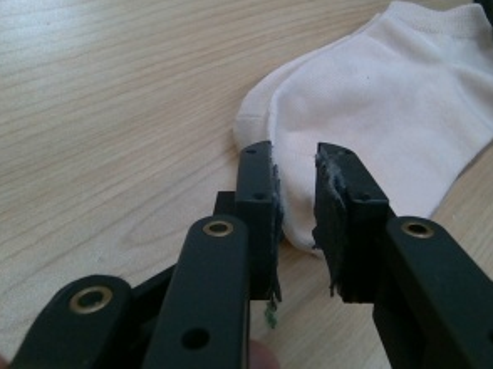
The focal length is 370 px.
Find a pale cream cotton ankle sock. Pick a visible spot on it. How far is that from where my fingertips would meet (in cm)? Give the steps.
Where the fingertips would meet: at (289, 192), depth ≈ 11.4 cm
Pale cream cotton ankle sock: at (408, 94), depth ≈ 17.7 cm
Forward = object depth - fingertip depth = 17.7 - 11.4 = 6.3 cm
Right of the fingertips ≈ 6.3 cm
Down from the fingertips ≈ -4.3 cm
Distance = √(forward² + right² + down²) = √(6.3² + 6.3² + (-4.3)²) = 9.9 cm
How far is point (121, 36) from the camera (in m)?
0.158
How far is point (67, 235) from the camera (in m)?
0.108
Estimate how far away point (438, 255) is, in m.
0.063
